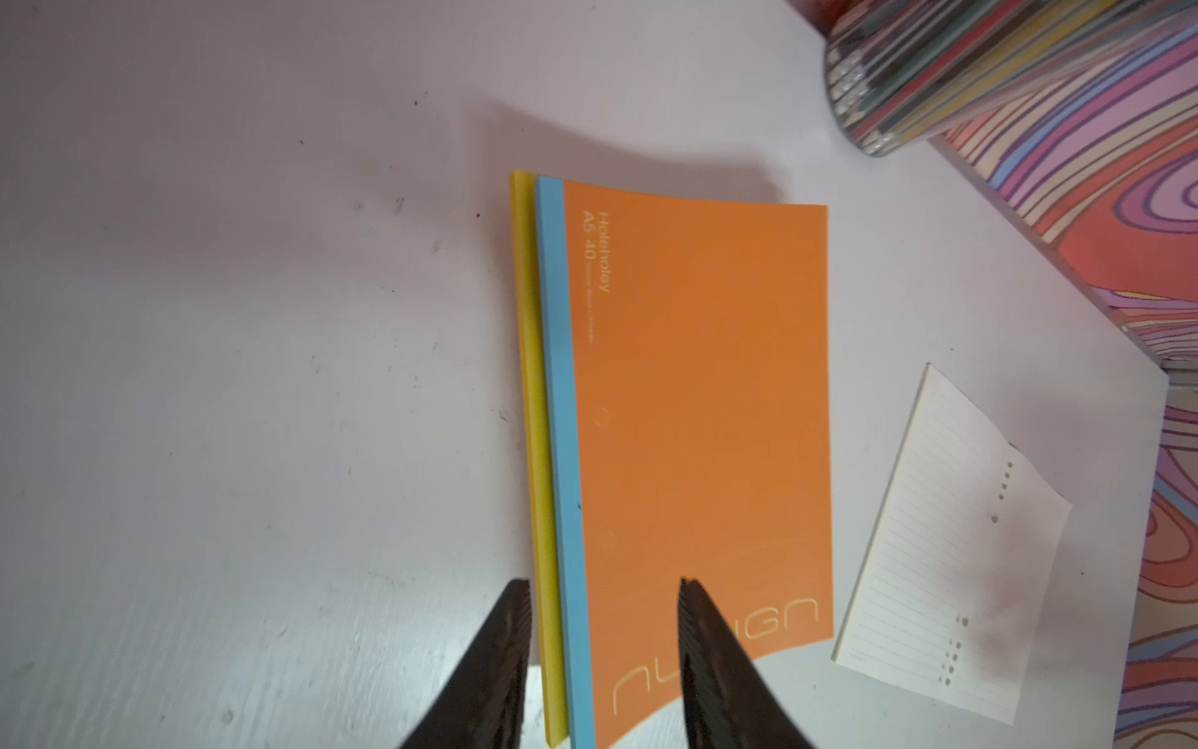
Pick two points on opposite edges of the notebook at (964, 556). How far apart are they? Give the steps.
Real span ≈ 21.1 cm
Edge pixels: (921, 693), (1003, 438)
Span in the image = √((1003 − 921)² + (693 − 438)²) = 268 px
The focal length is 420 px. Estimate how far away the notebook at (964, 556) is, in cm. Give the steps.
Depth = focal length × real span / span in the image = 420 × 21.1 / 268 = 33.1 cm
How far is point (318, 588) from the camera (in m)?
0.152
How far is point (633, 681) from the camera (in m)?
0.177
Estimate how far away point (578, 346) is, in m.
0.160
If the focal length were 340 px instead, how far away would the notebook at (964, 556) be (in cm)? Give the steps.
Depth = focal length × real span / span in the image = 340 × 21.1 / 268 = 26.8 cm
